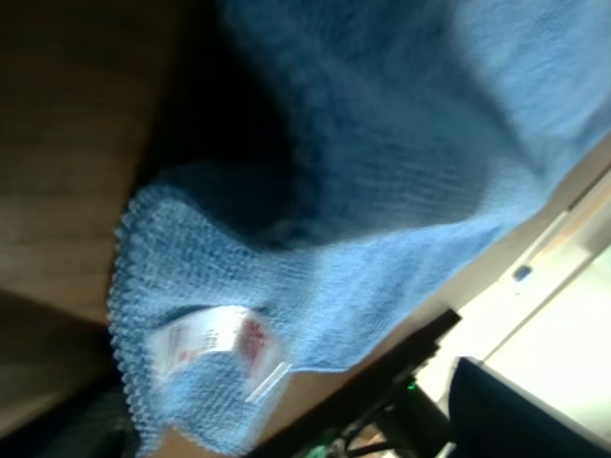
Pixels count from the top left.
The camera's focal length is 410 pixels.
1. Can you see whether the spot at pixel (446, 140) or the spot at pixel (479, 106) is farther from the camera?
The spot at pixel (479, 106).
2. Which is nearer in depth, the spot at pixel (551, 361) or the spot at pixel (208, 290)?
The spot at pixel (208, 290).
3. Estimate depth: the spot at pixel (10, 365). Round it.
7 cm.
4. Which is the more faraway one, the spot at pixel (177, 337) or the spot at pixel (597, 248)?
The spot at pixel (597, 248).
